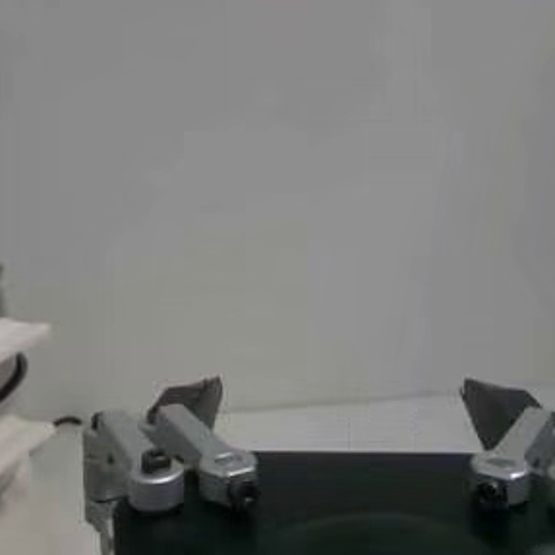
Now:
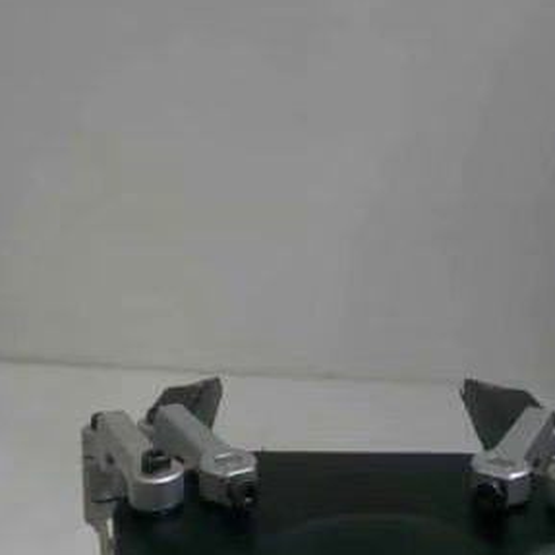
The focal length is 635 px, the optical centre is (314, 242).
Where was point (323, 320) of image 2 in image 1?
[412, 342]
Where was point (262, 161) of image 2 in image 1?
[332, 200]
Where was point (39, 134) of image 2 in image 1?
[119, 205]
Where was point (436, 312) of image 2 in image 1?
[522, 320]
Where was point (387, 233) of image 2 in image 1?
[463, 250]
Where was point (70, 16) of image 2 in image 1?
[132, 91]
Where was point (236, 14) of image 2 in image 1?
[288, 65]
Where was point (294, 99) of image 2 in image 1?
[355, 136]
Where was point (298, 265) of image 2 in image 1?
[381, 294]
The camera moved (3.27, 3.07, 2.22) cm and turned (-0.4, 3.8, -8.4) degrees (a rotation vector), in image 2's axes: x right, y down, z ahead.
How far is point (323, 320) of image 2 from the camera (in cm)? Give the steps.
Match in image 1: (412, 342)
Lens distortion: small
Corrected for the turn = (412, 342) rotated by (0.4, -3.8, 8.4) degrees = (354, 347)
Disparity in x = 354 - 323 = 31 px
Pixels from centre = 354 - 314 = 40 px
Depth = (focal length · move right - pixels from centre · move ahead) / disparity = (635 · 3.27 - 40 · 2.22) / 31 = (2076.45 - 88.8) / 31 = 1987.65 / 31 = 64.1 cm
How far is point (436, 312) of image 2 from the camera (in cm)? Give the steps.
Match in image 1: (522, 320)
Lens distortion: small
Corrected for the turn = (522, 320) rotated by (0.4, -3.8, 8.4) degrees = (463, 340)
Disparity in y = 340 - 312 = 28 px
Pixels from centre = 340 - 242 = 98 px
Depth = (focal length · move down - pixels from centre · move ahead) / disparity = (635 · 3.07 - 98 · 2.22) / 28 = (1949.45 - 217.56) / 28 = 1731.89 / 28 = 61.9 cm
